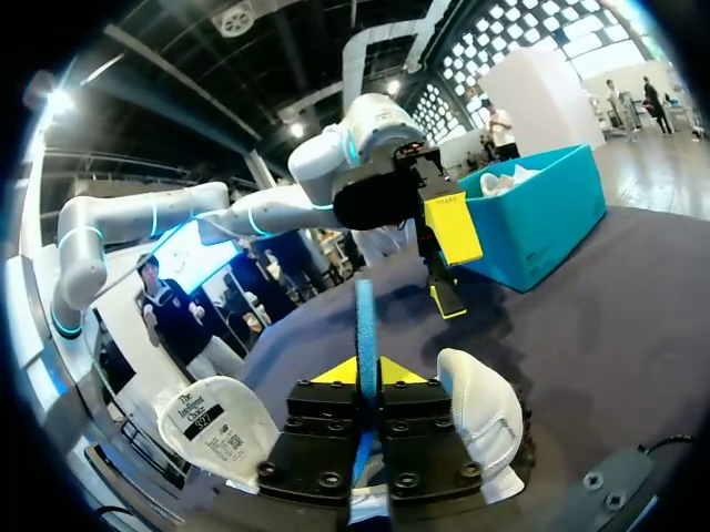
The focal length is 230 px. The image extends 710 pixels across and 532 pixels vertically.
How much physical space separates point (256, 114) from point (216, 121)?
1135mm

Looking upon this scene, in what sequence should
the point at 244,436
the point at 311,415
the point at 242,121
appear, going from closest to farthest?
the point at 311,415
the point at 244,436
the point at 242,121

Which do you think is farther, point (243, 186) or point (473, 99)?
point (243, 186)

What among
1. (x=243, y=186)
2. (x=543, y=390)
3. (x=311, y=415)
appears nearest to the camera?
(x=311, y=415)

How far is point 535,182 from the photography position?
0.230 m

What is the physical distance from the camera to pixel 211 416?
0.347 feet

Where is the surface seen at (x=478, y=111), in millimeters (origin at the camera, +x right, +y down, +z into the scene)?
(2835, -4232, 4575)

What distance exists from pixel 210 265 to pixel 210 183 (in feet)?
5.371

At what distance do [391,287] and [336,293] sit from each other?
0.271 metres

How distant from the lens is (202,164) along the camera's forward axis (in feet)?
14.969

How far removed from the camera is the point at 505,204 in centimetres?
23.2

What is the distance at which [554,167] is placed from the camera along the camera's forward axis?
22.9 cm

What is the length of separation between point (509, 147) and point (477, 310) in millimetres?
3857

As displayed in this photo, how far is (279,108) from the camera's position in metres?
4.597

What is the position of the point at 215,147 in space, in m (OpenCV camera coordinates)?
(-3.919, -3.156, 4.334)

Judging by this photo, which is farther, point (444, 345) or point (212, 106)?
point (212, 106)

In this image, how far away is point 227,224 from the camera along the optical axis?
1.532ft

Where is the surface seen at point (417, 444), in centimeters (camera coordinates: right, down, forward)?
(1.4, 5.2, 5.5)

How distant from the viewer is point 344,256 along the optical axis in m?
4.283

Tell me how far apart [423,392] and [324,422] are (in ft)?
0.122

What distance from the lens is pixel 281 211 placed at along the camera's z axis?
41.3 cm

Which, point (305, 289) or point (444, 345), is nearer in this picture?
point (444, 345)

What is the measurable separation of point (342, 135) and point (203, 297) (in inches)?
114.35
